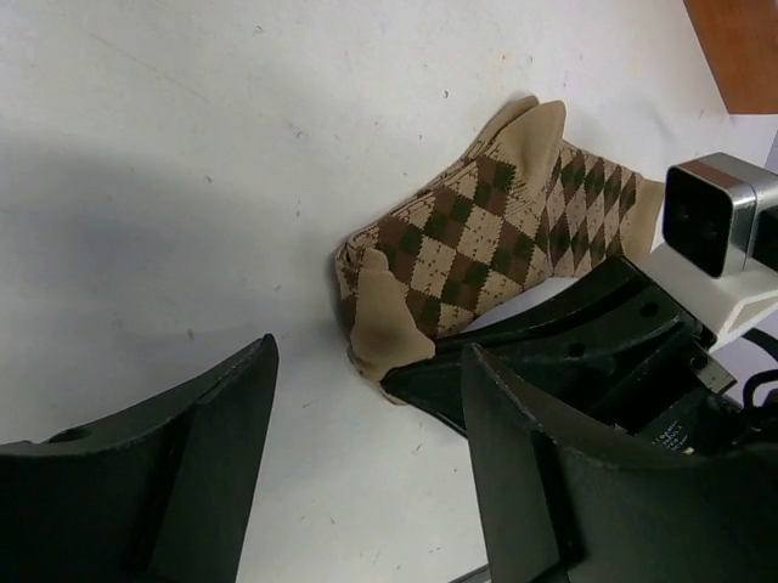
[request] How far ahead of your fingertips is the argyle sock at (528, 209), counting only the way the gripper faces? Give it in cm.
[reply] 10.9
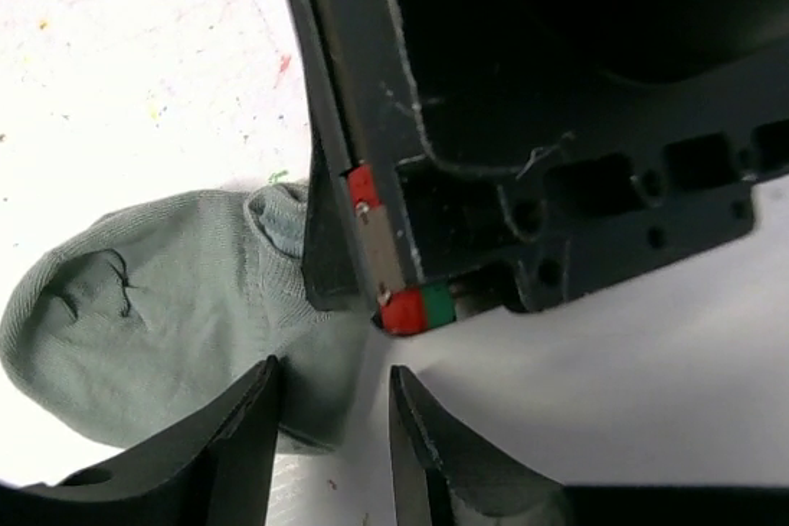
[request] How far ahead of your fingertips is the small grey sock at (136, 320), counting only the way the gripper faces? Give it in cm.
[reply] 2.3
